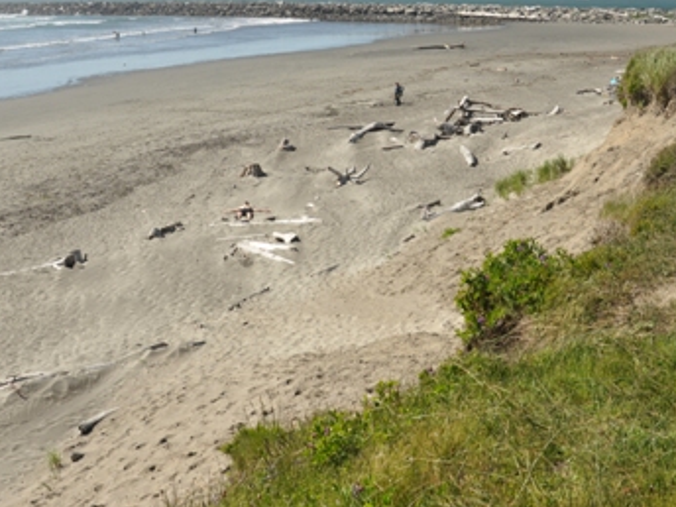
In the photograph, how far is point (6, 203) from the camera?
1941 centimetres

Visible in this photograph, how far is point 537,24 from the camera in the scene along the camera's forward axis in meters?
73.4

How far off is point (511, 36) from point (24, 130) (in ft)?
137

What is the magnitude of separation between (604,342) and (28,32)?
81.2 metres

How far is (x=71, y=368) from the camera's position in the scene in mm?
11491

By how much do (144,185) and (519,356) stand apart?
50.1 feet

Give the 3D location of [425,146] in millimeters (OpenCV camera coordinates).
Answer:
(2415, -2946, 21977)

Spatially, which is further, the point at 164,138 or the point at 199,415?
the point at 164,138

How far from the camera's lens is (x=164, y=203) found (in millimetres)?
18995

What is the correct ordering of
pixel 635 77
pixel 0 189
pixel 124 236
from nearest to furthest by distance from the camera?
pixel 635 77 → pixel 124 236 → pixel 0 189

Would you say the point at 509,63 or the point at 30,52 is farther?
the point at 30,52

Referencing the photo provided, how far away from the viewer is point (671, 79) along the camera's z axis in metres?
12.6

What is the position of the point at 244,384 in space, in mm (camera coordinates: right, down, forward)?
(-1042, 1467, 9057)

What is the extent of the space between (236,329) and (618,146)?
6844 mm

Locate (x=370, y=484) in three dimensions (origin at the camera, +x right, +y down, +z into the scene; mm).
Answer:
(194, 1368, 4744)

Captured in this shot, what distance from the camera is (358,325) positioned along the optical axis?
11.2 meters

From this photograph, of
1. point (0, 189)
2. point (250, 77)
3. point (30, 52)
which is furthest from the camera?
point (30, 52)

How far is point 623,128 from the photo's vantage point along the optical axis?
1375 centimetres

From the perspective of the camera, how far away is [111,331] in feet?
42.3

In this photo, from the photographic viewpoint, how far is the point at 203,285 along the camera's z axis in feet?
47.1

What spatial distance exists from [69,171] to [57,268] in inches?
282

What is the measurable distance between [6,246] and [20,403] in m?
7.03

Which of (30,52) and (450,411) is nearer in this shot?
(450,411)
